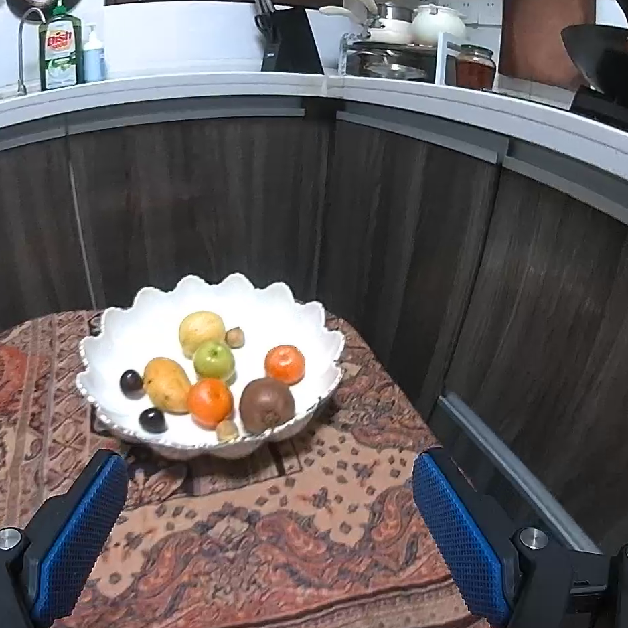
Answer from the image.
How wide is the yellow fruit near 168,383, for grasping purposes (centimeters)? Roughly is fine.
About 5 centimeters across.
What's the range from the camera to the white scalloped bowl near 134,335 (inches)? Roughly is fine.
19 inches from the camera.
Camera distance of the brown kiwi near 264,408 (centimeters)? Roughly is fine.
The brown kiwi near 264,408 sits about 38 centimeters away.
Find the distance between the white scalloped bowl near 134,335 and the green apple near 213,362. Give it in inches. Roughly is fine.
Looks like 5 inches.
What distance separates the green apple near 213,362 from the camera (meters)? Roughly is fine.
Looks like 0.44 meters.
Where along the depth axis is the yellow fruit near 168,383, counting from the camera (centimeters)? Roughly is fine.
I'd estimate 42 centimeters.
